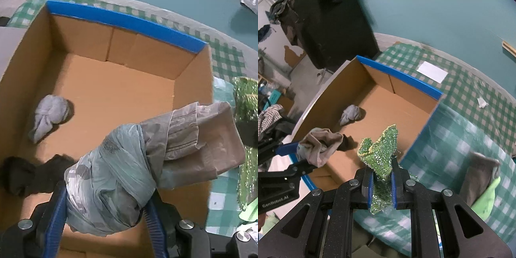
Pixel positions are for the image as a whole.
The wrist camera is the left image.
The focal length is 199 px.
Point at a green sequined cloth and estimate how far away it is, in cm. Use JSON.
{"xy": [256, 107], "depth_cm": 10.5}
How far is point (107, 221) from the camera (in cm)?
9.4
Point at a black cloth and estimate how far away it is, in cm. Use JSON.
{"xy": [28, 173], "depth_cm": 21.9}
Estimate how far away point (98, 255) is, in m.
0.234
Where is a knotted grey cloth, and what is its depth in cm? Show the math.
Pixel: (49, 117)
Edges: (31, 127), (68, 100)
Size in the image = √((68 - 31)² + (127 - 100)²) = 46 px
Actual size ≈ 6.2 cm
Distance from the camera = focal length · actual size / size in the image = 199 · 6.2 / 46 = 26.8 cm
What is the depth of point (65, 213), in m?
0.100
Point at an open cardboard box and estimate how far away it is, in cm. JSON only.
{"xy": [28, 71], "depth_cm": 23.5}
